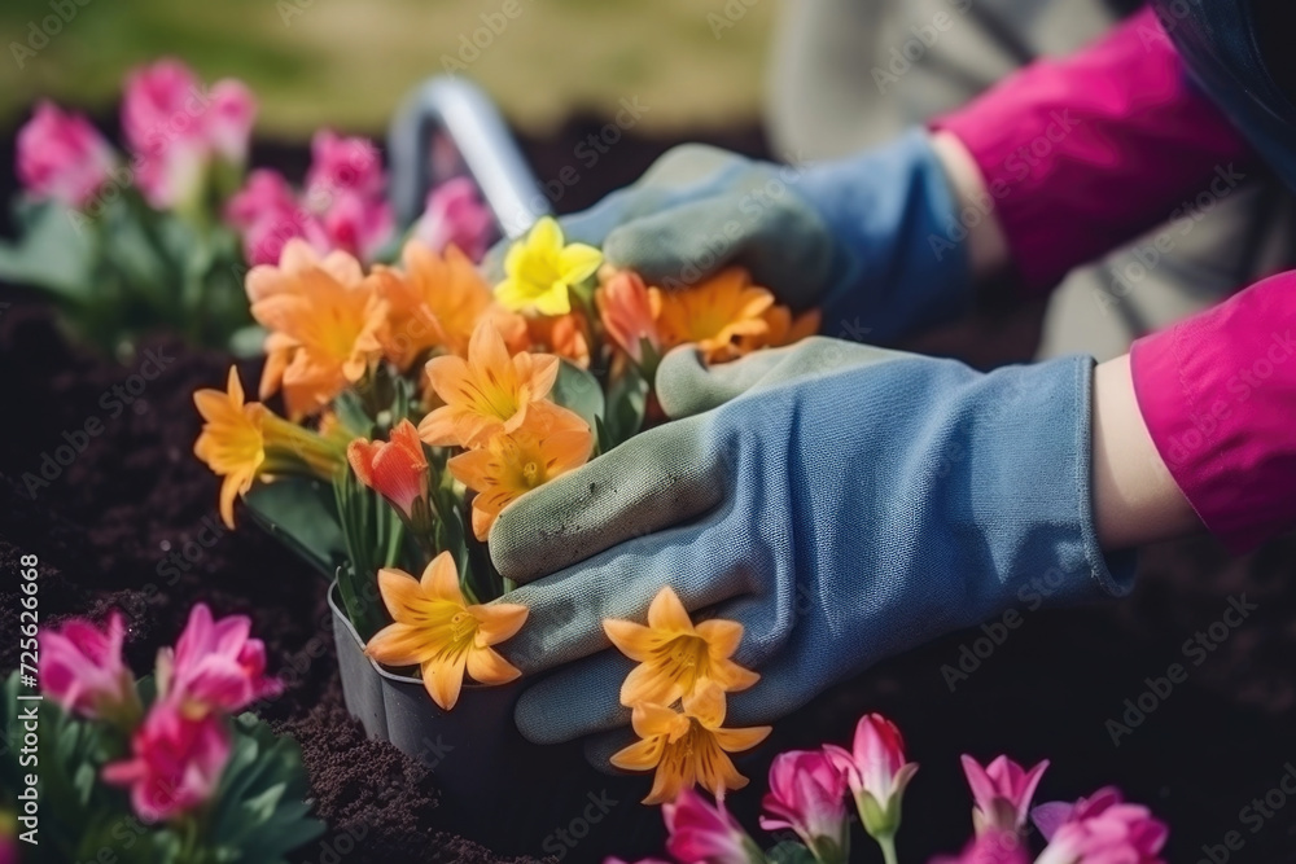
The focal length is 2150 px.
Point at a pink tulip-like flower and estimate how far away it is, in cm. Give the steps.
Location: (182, 128)
Edge pixels: (150, 204), (201, 83)
Size in pixels = sqrt((201 - 150)**2 + (204 - 83)**2) = 131 px
Real size ~ 6.4 cm
Depth = focal length * real size / size in pixels = 2150 * 6.4 / 131 = 105.0 cm
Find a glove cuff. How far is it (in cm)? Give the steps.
Location: (889, 240)
Edge pixels: (879, 149), (902, 333)
Size in pixels = sqrt((902 - 879)**2 + (333 - 149)**2) = 185 px
Real size ~ 8.1 cm
Depth = focal length * real size / size in pixels = 2150 * 8.1 / 185 = 94.1 cm
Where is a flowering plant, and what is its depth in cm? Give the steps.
Location: (469, 447)
Edge pixels: (257, 266), (765, 732)
Size in pixels = sqrt((765 - 257)**2 + (732 - 266)**2) = 689 px
Real size ~ 25.4 cm
Depth = focal length * real size / size in pixels = 2150 * 25.4 / 689 = 79.3 cm
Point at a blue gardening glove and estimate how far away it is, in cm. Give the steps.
Location: (806, 520)
Edge pixels: (511, 597), (1086, 447)
Size in pixels = sqrt((1086 - 511)**2 + (597 - 447)**2) = 594 px
Real size ~ 20.8 cm
Depth = focal length * real size / size in pixels = 2150 * 20.8 / 594 = 75.3 cm
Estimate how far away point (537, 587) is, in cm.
74.7
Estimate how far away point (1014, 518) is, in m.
0.757
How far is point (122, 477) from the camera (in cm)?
92.1
